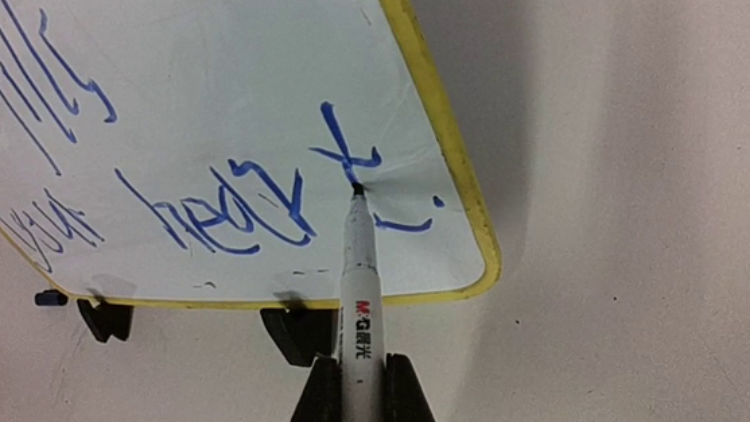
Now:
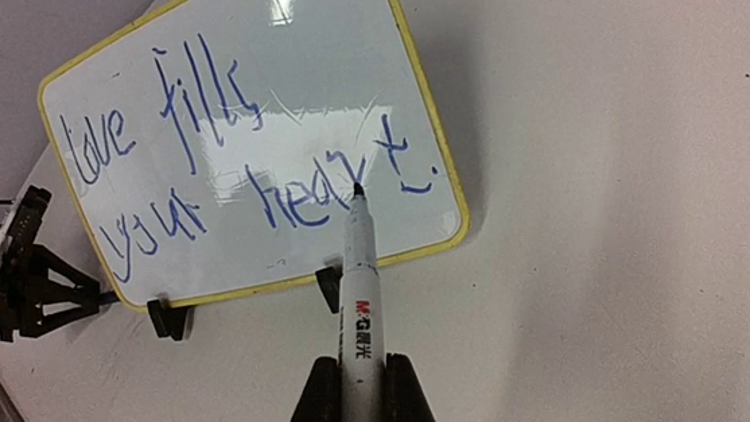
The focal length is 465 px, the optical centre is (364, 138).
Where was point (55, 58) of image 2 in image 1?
out of view
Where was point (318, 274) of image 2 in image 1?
[262, 311]
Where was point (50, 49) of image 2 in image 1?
out of view
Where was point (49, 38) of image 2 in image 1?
out of view
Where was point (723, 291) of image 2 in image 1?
out of view
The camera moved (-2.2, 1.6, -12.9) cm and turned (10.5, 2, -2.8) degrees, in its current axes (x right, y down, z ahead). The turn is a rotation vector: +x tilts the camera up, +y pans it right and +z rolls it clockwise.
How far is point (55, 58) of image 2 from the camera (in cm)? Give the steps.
Match in image 1: out of view, so can't triangulate
Depth by eye ≈ 70.1 cm
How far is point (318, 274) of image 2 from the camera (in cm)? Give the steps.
Match in image 1: (262, 311)
Lens distortion: too large to triangulate
Depth by eye ≈ 29.3 cm
